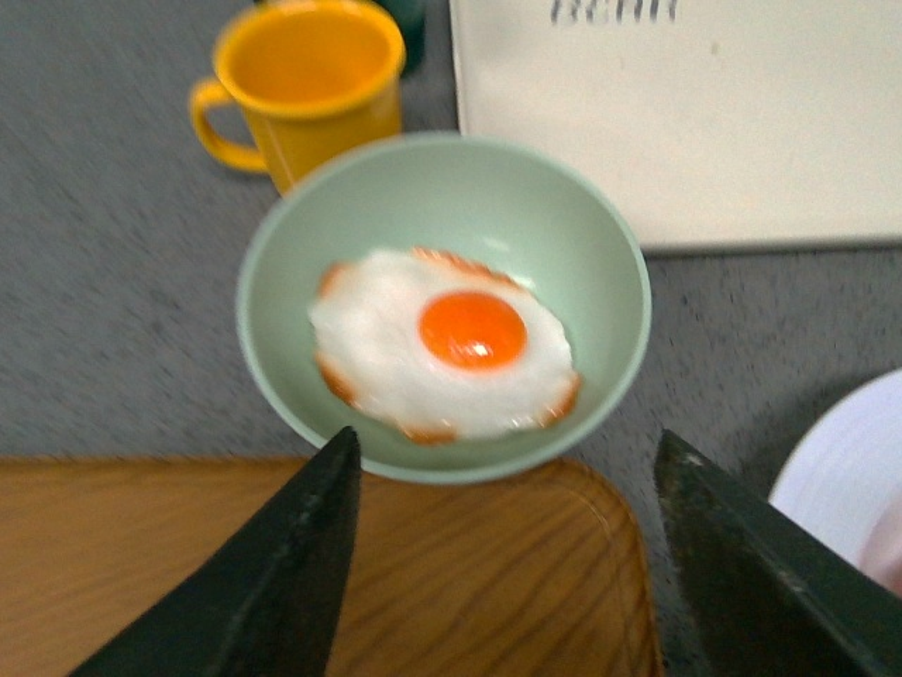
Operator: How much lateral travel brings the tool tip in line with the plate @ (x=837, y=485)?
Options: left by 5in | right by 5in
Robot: right by 5in
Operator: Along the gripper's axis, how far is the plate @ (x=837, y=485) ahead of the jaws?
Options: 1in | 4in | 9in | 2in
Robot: 2in
